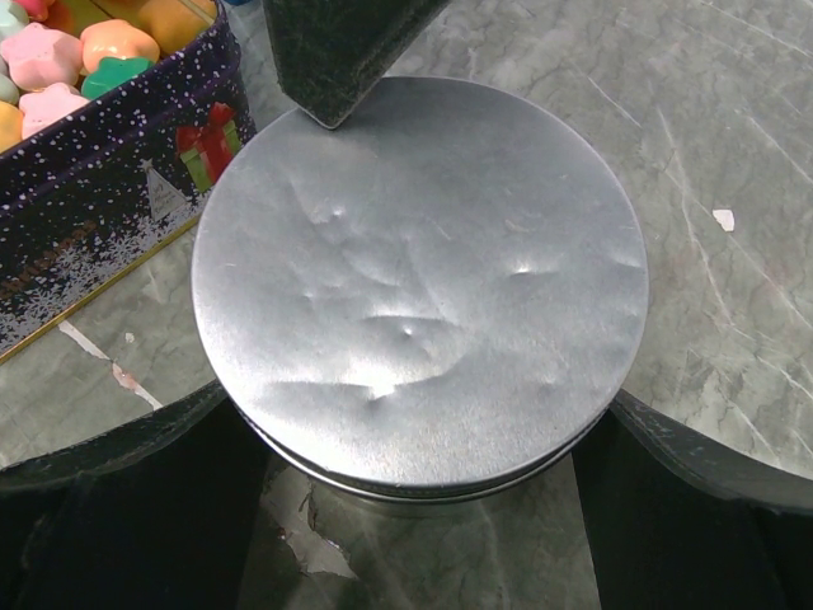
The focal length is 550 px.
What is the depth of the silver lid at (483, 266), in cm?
9.7
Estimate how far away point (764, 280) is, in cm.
19.2
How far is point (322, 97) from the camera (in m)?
0.100
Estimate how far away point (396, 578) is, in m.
0.137
